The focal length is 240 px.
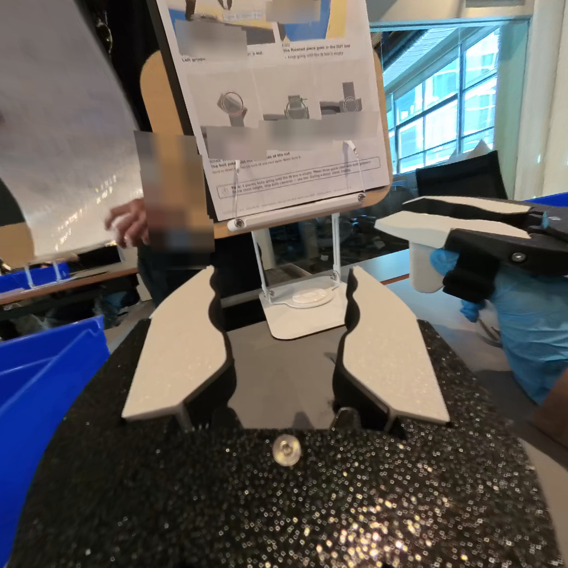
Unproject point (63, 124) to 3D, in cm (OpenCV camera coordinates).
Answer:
(-26.0, -18.8, 28.1)

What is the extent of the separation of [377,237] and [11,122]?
3.63 metres

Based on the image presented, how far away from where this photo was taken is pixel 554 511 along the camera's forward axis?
0.385ft

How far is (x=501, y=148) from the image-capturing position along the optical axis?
3.25 m

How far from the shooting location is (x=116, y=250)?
1622 millimetres

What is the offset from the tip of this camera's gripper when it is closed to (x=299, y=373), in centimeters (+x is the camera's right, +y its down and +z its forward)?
(1.6, 10.3, 10.5)

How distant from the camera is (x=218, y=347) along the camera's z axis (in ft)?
0.25

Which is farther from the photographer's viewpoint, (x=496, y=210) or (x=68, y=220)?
(x=68, y=220)

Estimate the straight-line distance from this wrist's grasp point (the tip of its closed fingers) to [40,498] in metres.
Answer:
0.12

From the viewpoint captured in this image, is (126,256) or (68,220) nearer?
(68,220)

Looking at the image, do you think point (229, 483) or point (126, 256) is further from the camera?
point (126, 256)

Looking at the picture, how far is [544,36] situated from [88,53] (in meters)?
4.69

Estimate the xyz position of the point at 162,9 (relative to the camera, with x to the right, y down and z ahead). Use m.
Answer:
(-0.146, -0.329, 0.285)

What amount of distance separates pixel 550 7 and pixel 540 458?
4.83 meters

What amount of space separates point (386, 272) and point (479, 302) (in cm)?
33.1

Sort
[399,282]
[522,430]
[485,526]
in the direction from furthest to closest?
[399,282] → [522,430] → [485,526]

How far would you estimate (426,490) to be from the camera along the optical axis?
0.145 feet

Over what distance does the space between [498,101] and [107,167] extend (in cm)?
471.2

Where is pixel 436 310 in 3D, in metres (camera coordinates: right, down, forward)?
(0.202, 0.035, 0.317)

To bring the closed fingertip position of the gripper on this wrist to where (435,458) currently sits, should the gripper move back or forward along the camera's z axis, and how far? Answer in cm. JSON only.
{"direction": "back", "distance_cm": 9.2}

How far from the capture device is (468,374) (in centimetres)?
7.0

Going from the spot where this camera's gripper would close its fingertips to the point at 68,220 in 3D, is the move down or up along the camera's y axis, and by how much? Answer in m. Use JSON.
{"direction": "up", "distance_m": 0.073}

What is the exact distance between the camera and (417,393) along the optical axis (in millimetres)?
64

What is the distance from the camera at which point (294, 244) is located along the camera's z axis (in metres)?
4.22

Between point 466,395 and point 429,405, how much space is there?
1.2cm

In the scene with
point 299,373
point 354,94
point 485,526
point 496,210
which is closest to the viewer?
point 485,526

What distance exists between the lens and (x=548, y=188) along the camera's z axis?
3.11 m
